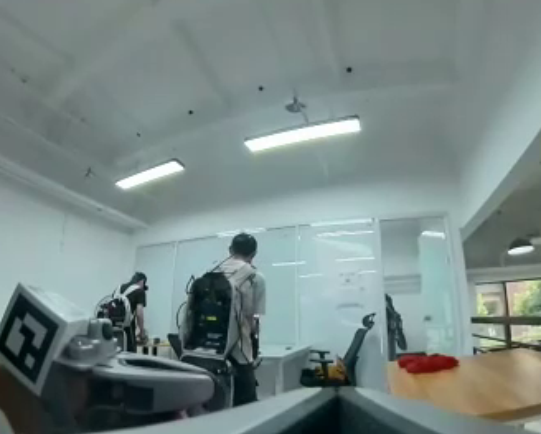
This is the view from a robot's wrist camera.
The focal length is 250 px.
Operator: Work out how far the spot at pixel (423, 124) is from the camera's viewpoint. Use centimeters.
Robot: 309.0 cm.
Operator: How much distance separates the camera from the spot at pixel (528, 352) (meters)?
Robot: 0.910 m.
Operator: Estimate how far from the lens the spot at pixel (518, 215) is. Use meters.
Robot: 4.246 m.
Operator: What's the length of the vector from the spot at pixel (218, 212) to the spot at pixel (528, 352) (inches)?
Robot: 176.9 in.
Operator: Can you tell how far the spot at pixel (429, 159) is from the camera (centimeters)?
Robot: 324.7 cm.
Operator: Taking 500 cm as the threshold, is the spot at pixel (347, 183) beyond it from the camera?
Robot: No.
